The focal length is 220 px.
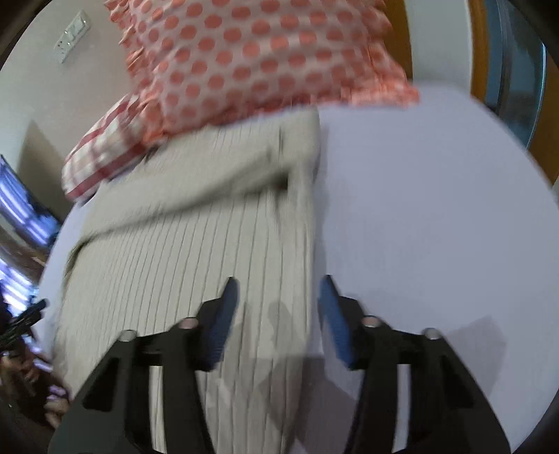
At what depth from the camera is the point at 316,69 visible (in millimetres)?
251

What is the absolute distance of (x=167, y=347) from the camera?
62 millimetres

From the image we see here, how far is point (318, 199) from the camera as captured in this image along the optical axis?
205 millimetres

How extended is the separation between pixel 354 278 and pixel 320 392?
0.292 ft

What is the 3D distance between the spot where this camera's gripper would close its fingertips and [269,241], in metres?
0.060

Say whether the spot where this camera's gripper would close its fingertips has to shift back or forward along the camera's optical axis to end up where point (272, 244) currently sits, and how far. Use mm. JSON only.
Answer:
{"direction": "forward", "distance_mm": 50}

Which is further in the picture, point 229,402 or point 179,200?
point 179,200

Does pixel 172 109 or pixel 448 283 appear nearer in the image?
pixel 448 283

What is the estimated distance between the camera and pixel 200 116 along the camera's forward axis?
1.033 feet

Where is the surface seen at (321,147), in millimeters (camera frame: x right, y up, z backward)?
(51, 97, -238)

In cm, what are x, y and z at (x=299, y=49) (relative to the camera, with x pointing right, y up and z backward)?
(3.0, 26.0, -22.9)

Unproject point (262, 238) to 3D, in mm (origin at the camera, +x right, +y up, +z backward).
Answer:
(-13, -7, -185)

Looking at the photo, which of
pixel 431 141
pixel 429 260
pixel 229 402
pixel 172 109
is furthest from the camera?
pixel 172 109

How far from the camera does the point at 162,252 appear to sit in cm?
21.7

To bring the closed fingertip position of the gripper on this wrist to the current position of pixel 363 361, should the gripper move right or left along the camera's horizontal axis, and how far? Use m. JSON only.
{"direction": "right", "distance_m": 0.030}

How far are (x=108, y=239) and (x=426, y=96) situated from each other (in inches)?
23.39

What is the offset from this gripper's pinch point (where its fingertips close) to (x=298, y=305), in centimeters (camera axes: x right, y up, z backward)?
(1.3, -1.7, -1.7)

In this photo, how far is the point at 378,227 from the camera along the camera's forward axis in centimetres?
17.0

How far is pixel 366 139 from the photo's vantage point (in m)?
0.228

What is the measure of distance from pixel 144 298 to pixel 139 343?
157mm

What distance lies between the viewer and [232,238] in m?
0.196

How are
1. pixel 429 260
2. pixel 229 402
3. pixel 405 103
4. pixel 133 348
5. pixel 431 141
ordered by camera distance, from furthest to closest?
pixel 405 103 > pixel 431 141 > pixel 429 260 > pixel 229 402 > pixel 133 348

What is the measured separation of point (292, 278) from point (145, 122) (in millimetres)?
395

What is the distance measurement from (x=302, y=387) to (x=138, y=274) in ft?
0.703

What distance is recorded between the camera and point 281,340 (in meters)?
0.136

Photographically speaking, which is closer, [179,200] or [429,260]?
[429,260]

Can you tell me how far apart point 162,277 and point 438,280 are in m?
0.254
